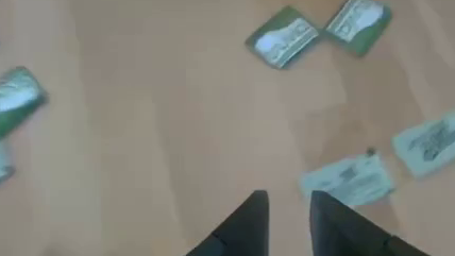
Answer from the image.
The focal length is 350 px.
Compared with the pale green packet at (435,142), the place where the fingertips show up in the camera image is lower.
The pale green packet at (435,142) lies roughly 7 in from the fingertips.
